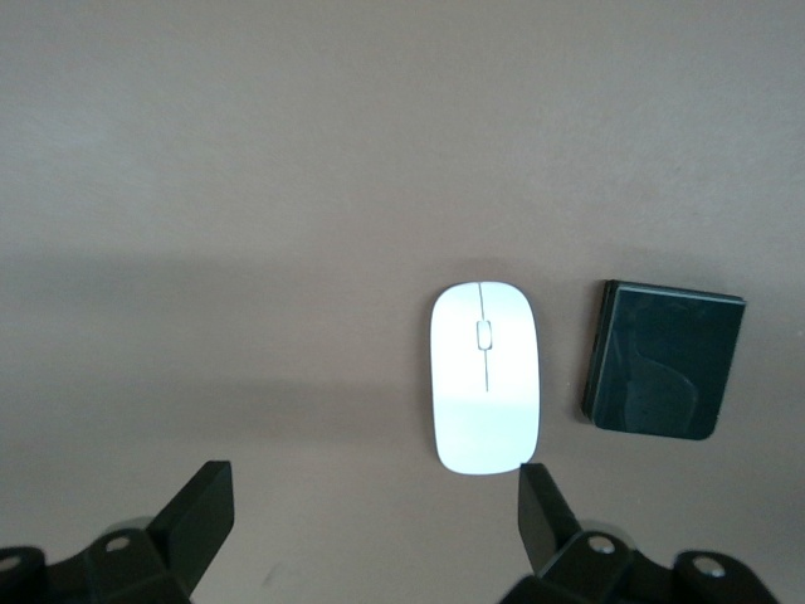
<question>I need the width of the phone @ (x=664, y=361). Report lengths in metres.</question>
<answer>~0.076 metres</answer>
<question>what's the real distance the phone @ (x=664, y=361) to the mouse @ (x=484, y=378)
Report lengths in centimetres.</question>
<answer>~10.4 centimetres</answer>
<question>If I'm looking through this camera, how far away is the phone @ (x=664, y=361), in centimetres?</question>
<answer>~27.1 centimetres</answer>
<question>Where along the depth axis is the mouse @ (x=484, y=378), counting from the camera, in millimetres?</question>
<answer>~259 millimetres</answer>
